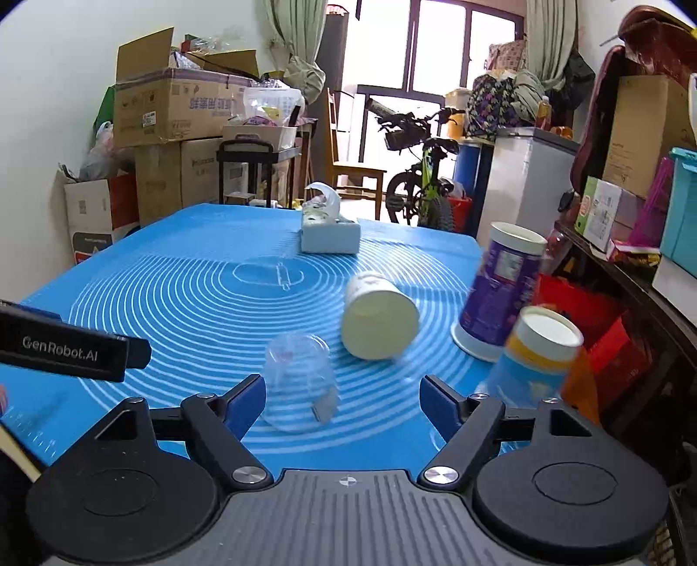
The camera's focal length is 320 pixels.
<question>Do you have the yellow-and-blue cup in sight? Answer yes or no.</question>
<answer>Yes</answer>
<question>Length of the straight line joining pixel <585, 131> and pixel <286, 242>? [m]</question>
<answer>~1.210 m</answer>
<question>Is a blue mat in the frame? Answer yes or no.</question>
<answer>Yes</answer>
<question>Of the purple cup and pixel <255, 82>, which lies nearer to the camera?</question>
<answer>The purple cup</answer>
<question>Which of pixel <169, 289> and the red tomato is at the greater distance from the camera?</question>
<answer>No red tomato in view, so I can't say.</answer>
